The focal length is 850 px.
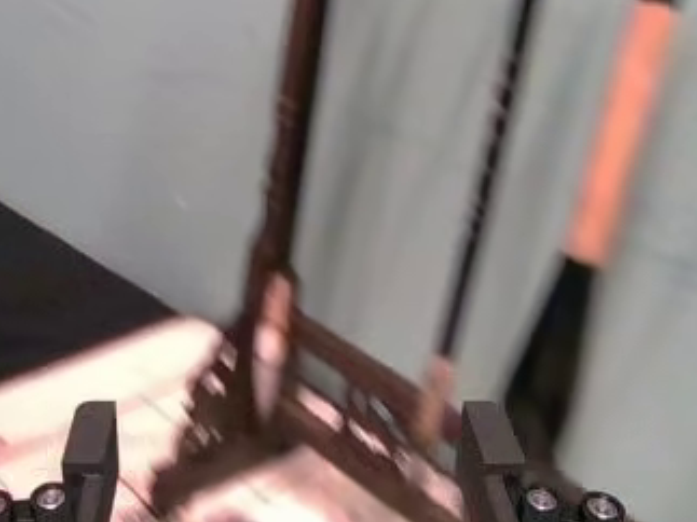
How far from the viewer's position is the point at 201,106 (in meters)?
0.573

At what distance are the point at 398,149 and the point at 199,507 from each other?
22.4cm

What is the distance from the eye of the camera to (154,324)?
0.597 meters

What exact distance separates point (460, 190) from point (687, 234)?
0.395 ft

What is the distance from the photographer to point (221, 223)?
59.0 centimetres

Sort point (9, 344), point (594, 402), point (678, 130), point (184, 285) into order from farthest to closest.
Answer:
point (184, 285)
point (9, 344)
point (594, 402)
point (678, 130)

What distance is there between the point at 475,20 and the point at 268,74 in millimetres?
152

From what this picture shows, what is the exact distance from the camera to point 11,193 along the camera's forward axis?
769 millimetres

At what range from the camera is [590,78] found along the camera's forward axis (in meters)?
0.403

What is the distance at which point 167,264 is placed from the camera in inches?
24.76

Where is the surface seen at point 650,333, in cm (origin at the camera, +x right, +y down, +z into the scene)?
(14.0, 3.3, 42.3)

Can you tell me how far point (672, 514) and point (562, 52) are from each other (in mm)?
230

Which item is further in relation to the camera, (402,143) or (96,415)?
(402,143)

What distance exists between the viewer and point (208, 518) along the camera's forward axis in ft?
1.521

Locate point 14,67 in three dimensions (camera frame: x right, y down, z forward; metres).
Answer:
(-0.297, -0.170, 0.715)

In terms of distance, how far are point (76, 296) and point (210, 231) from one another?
0.375ft

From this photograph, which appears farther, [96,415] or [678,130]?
[678,130]

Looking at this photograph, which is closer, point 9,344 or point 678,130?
point 678,130

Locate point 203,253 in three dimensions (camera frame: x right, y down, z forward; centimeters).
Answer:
(-10.5, -0.6, 61.4)

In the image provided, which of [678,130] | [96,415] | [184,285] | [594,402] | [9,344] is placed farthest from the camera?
[184,285]

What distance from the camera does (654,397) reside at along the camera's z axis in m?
0.433

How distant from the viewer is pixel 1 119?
0.749m

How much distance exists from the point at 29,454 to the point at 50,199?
12.37 inches
